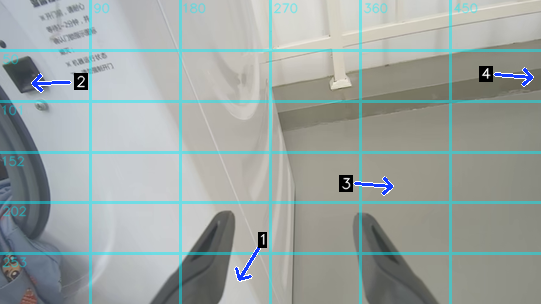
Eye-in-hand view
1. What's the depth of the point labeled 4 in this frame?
86.2 cm
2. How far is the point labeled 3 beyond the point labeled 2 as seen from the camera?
47.6 cm
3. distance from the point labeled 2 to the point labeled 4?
116.0 cm
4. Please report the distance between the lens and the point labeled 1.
29.2 cm
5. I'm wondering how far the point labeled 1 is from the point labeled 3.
50.7 cm
